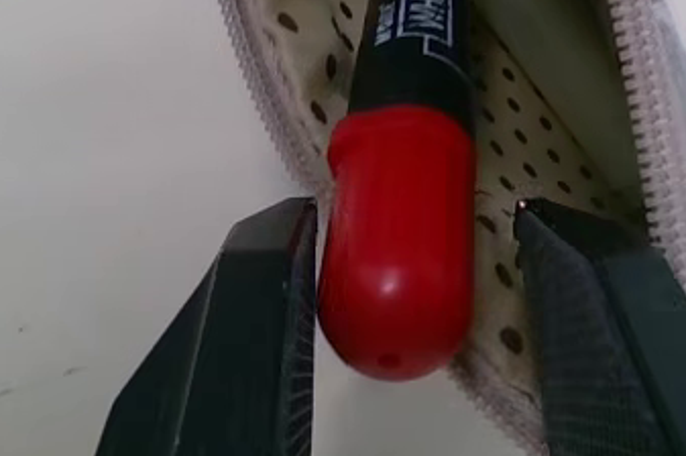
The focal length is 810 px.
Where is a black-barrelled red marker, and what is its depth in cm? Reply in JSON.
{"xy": [402, 151], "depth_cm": 9.9}
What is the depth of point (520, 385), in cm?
9.5
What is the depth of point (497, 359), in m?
0.10
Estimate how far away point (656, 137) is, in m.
0.10
